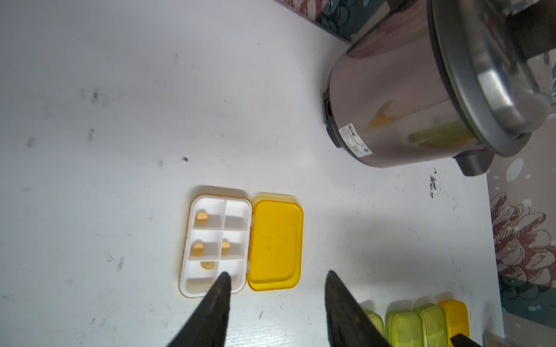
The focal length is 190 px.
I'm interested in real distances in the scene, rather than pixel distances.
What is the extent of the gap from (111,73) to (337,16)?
0.367 m

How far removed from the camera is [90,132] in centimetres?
18.5

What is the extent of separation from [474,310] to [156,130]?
2.317ft

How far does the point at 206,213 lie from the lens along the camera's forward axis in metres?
0.218

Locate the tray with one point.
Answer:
[217,246]

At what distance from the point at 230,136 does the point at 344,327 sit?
0.214 m

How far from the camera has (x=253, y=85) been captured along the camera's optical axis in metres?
0.269

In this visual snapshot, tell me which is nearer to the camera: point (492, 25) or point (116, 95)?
point (492, 25)

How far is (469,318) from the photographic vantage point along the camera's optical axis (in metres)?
0.427

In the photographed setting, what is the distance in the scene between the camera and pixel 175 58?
229mm

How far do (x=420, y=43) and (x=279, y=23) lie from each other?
20.9cm

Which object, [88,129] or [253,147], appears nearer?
[88,129]

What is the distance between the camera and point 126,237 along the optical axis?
0.613ft

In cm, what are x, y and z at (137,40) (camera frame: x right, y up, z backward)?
(-15.2, 13.3, -21.4)

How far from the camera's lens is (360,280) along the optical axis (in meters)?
0.306

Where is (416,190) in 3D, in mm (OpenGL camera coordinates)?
(289, -40, -404)

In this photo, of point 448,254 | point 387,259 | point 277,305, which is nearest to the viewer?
point 277,305

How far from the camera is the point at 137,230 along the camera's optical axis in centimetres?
19.1
